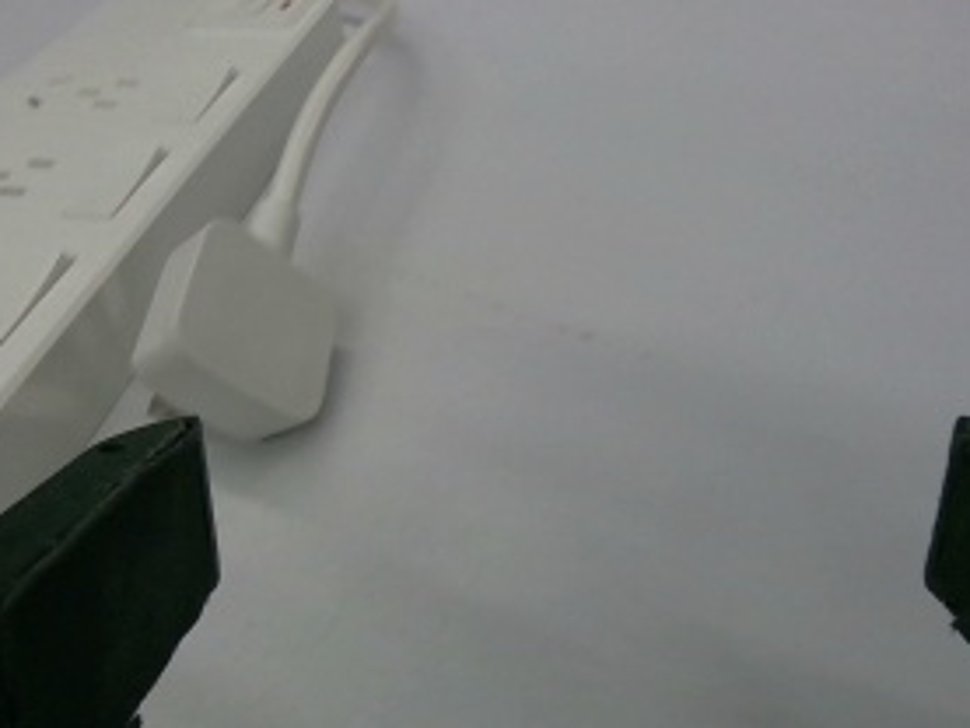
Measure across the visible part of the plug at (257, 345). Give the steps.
Actual size: about 3.7 cm
Endpoints: (157, 287), (324, 384)
Size in pixels = sqrt((324 - 157)^2 + (384 - 287)^2) = 193 px
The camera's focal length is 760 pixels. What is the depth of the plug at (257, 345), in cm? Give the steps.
Distance = focal length * actual size / size in pixels = 760 * 3.7 / 193 = 14.6 cm
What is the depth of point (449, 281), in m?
0.19
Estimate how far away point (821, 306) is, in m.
0.18
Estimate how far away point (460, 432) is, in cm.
16.0
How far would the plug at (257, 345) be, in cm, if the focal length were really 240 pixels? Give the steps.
Distance = focal length * actual size / size in pixels = 240 * 3.7 / 193 = 4.6 cm
